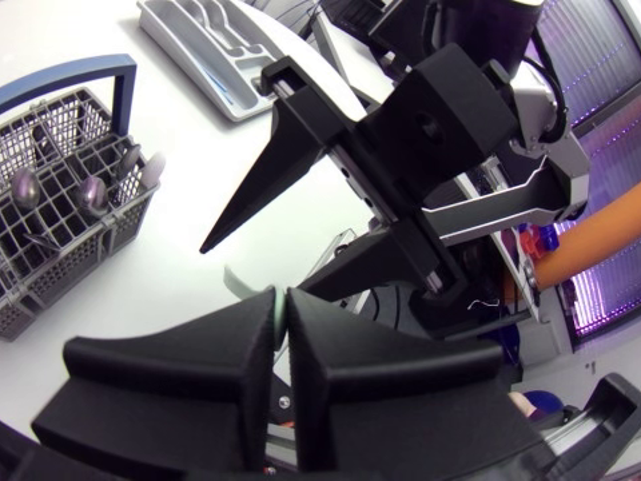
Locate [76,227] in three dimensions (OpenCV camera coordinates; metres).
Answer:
(-0.191, -0.006, 0.182)

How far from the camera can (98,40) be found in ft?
1.14

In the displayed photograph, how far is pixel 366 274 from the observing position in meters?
0.14

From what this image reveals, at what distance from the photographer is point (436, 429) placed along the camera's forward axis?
35mm

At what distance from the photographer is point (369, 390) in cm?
4.1

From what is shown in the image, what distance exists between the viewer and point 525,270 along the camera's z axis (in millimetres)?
1519

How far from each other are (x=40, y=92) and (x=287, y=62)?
0.490 ft

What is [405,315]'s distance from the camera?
1808 mm

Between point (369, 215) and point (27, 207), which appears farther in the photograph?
point (369, 215)

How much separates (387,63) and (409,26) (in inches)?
11.84

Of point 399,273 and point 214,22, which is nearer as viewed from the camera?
point 399,273

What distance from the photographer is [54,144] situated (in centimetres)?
17.5

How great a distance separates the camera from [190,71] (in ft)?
1.43

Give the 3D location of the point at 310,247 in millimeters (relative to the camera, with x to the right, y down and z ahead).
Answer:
(-16, 12, 486)

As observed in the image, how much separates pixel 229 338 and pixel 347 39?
1.40 meters

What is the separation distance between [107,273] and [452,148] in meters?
0.34

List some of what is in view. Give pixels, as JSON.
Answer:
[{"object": "drawer organizer", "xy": [203, 55]}]
